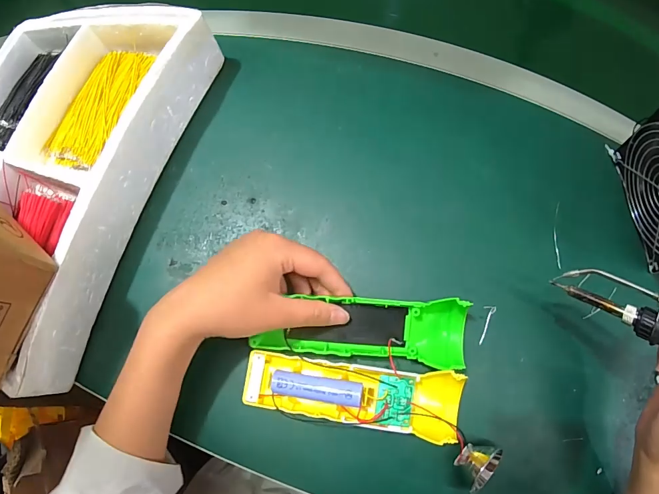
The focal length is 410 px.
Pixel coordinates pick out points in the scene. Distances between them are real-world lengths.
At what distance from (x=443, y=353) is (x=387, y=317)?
0.050 metres

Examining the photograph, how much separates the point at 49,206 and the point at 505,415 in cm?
40.9

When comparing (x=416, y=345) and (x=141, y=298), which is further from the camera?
(x=141, y=298)

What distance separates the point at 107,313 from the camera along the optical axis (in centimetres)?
33.4

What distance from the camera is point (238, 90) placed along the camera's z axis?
381 millimetres

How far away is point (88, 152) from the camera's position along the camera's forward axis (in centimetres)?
33.1

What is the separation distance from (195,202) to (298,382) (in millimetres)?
187

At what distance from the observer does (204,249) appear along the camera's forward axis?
0.342 metres

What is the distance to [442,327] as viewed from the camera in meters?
0.300

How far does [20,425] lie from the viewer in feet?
1.156

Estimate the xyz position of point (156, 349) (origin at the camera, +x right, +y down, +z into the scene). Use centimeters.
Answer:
(-11.4, 6.6, 24.6)

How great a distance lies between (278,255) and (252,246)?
0.062 ft

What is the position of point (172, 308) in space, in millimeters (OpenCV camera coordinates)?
(-104, 39, 256)

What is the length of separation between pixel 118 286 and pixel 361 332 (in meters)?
0.223

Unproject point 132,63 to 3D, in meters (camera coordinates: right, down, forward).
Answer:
(-0.194, -0.199, 0.358)

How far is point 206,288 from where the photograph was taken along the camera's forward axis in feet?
0.847

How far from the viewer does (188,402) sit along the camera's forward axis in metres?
0.303

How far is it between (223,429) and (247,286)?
5.10 inches

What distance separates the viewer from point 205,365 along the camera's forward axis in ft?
1.015
